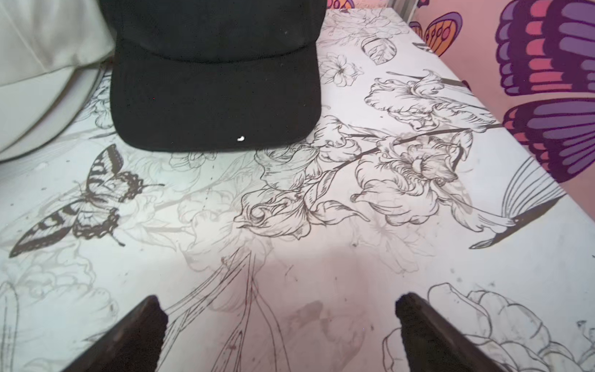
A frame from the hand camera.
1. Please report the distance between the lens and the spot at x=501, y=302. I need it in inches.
6.2
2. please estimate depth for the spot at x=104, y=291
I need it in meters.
0.136
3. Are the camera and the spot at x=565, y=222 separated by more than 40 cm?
No.
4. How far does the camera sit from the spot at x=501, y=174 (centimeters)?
21.6
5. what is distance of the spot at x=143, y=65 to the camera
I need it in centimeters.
18.4
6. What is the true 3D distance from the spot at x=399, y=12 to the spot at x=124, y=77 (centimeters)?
43.7
